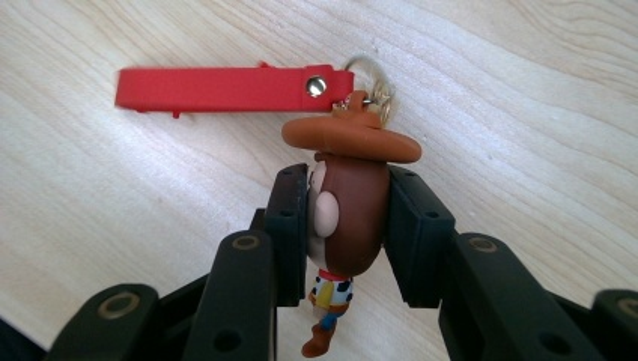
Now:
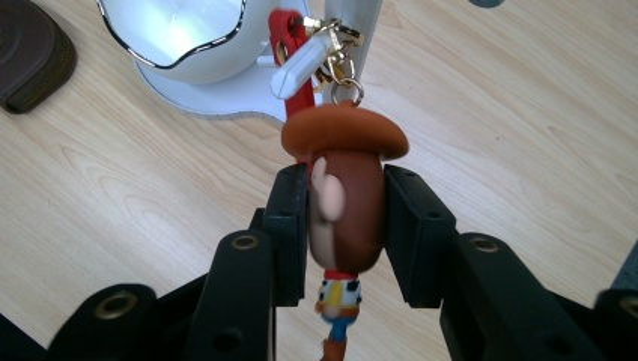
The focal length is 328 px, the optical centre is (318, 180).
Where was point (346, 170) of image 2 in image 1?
moved
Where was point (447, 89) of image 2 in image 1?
out of view
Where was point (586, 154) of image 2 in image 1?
out of view
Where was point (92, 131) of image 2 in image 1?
out of view
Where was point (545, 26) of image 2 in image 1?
out of view
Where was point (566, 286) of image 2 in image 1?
out of view
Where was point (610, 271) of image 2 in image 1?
out of view
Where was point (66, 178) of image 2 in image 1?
out of view
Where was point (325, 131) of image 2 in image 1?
moved
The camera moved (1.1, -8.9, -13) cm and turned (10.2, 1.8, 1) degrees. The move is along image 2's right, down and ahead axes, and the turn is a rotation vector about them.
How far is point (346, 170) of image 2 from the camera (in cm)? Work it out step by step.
Same point in image 1: it moved, so can't triangulate
Estimated depth ≈ 9.3 cm
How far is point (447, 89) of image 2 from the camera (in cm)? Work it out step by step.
Same point in image 1: out of view, so can't triangulate
Estimated depth ≈ 31.3 cm
